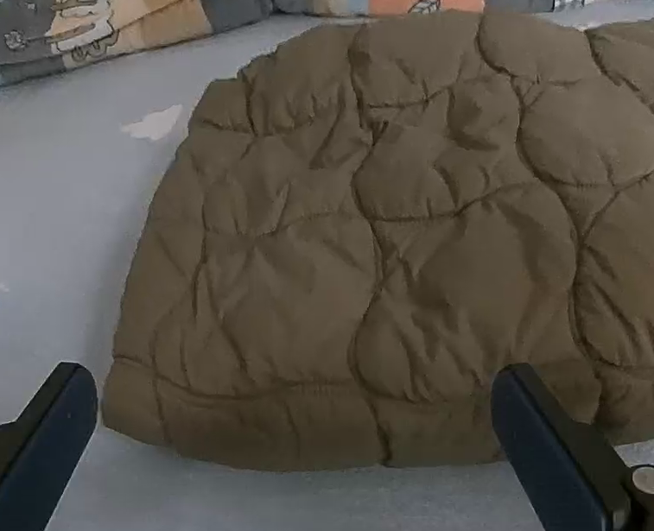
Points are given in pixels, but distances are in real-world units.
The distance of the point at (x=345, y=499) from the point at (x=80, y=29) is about 32.3 inches.
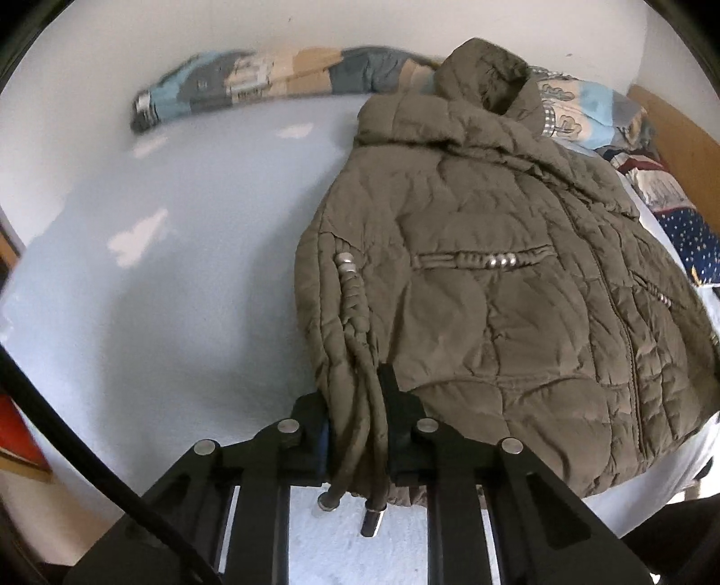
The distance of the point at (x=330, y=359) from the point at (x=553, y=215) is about 10.6 inches.
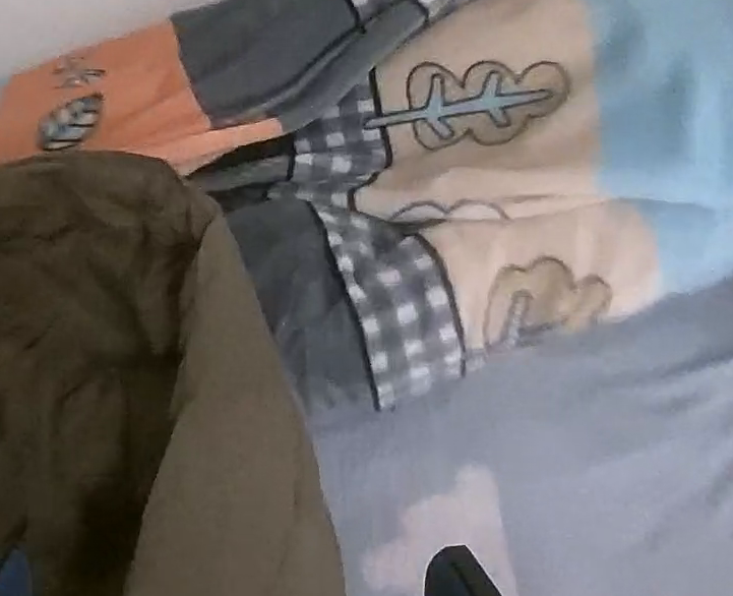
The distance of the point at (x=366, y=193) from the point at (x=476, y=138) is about 3.1 inches.
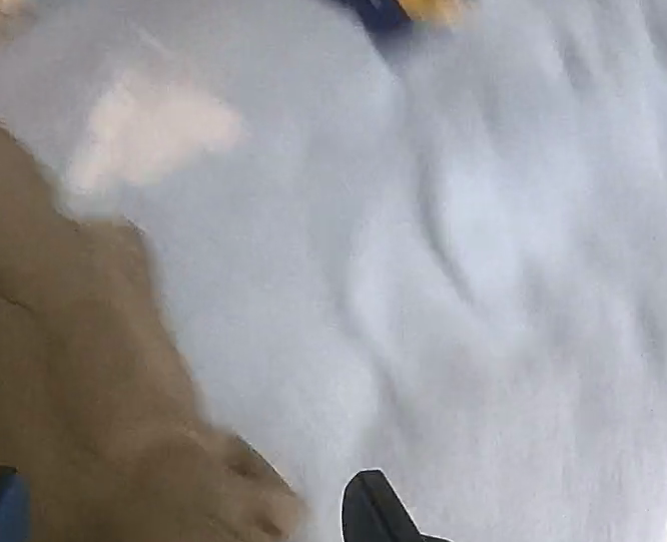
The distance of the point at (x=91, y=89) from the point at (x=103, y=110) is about 1.8 inches.
